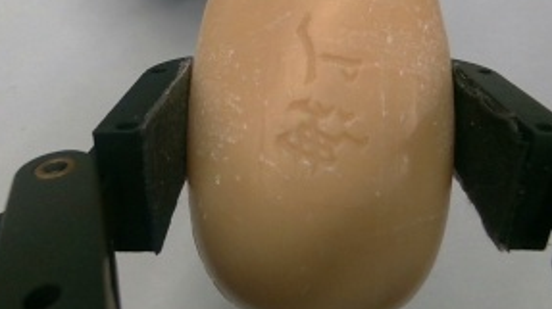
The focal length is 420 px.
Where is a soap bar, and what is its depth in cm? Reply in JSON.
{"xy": [320, 102], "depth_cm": 7.4}
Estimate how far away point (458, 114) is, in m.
0.092
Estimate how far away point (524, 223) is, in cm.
7.4
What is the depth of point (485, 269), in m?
0.181
